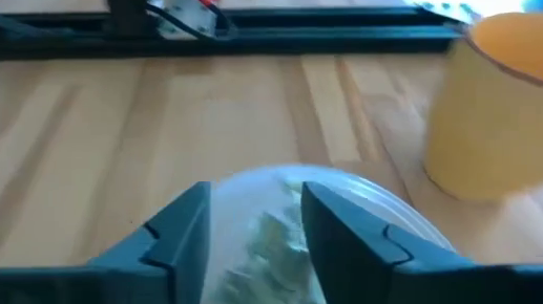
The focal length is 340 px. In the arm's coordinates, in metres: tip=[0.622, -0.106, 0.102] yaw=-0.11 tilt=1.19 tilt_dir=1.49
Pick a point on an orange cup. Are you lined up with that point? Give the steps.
Orange cup: pixel (513, 102)
Spot straight below the gripper: (263, 246)
Gap right in the picture ≈ 0.127 m
Gap up in the picture ≈ 0.068 m
Picture right, in the arm's axes = (cos(yaw), sin(yaw)) = (cos(-0.11), sin(-0.11)) = (0.994, -0.110)
Picture up, in the arm's axes = (-sin(yaw), cos(yaw)) = (0.110, 0.994)
Move = gap right · picture right + gap up · picture up = 0.127 · (0.994, -0.110) + 0.068 · (0.110, 0.994) = (0.134, 0.054) m
New position = tip + move = (0.622, -0.106) + (0.134, 0.054) = (0.756, -0.052) m
Length of the move = √(0.134² + 0.054²) = 0.144 m
Lined up (within 0.02 m)? 0.144 ≥ 0.02, so no
